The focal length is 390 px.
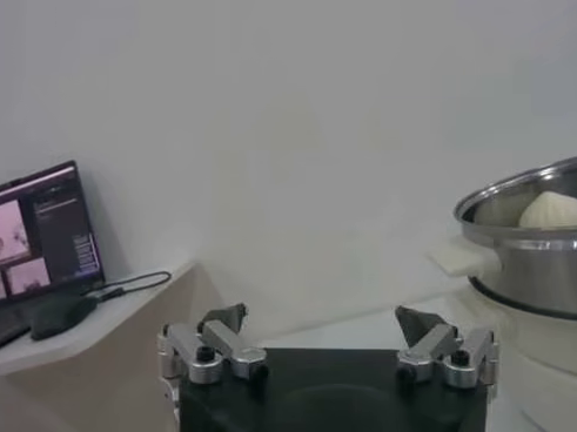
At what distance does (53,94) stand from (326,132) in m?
0.574

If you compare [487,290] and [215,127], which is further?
[215,127]

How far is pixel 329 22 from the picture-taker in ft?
2.285

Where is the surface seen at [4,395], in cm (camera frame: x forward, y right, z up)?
(93.5, -66.9, -42.2)

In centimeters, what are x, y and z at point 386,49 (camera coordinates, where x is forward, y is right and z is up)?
(68.3, 17.5, 29.8)

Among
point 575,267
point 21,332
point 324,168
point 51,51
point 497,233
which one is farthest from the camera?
point 51,51

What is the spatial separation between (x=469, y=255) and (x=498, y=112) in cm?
43.6

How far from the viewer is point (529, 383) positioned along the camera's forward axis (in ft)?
1.148

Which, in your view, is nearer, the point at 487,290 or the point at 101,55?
the point at 487,290

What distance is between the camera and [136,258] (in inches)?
32.76

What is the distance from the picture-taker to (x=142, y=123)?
0.792 m

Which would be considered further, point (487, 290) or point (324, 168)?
point (324, 168)

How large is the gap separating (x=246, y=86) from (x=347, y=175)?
25.7 cm

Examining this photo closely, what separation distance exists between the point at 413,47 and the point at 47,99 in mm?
740

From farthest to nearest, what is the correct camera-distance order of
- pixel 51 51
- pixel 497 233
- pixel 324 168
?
1. pixel 51 51
2. pixel 324 168
3. pixel 497 233

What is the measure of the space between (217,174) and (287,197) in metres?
0.147

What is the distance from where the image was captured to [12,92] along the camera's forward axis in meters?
0.838

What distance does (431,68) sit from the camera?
67.2 cm

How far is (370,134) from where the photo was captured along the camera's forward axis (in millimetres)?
709

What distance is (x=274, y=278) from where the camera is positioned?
78.2 cm

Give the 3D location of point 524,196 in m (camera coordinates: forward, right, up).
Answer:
(0.455, 0.288, 0.024)

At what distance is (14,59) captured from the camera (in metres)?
0.827

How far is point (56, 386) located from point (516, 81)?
1144 mm
